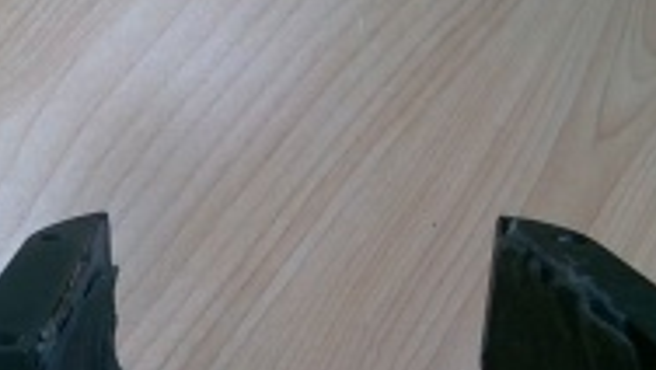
When you look at this photo, can you tell me which of the two, the spot at x=601, y=277 or the spot at x=228, y=193, is positioned farther away from the camera that took it? Answer in a sentence.
Answer:
Depth comparison of the spot at x=601, y=277 and the spot at x=228, y=193: the farther is the spot at x=228, y=193.
When you look at this photo, can you tell me which of the two, the spot at x=629, y=165 or the spot at x=347, y=172, is positioned farther away from the camera that took it? Answer in a sentence.
Answer:
Depth comparison of the spot at x=629, y=165 and the spot at x=347, y=172: the farther is the spot at x=629, y=165.
When you look at this photo, can you tell me which of the two, the spot at x=308, y=82 or the spot at x=26, y=179, is positioned farther away from the camera that took it? Answer in a sentence.
Answer:
Depth comparison of the spot at x=308, y=82 and the spot at x=26, y=179: the farther is the spot at x=308, y=82.
Say the depth of the wooden table seen at x=273, y=54. Answer in a sentence.
Answer:
The wooden table seen at x=273, y=54 lies at roughly 21.8cm from the camera.
